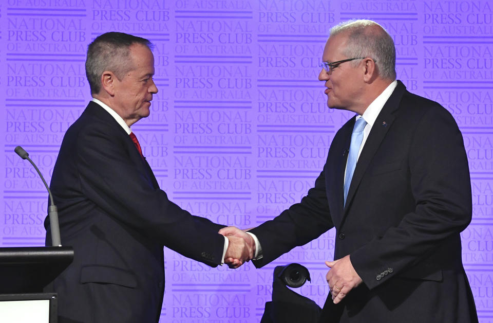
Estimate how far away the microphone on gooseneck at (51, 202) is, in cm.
438.7
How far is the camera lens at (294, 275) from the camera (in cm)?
560.2
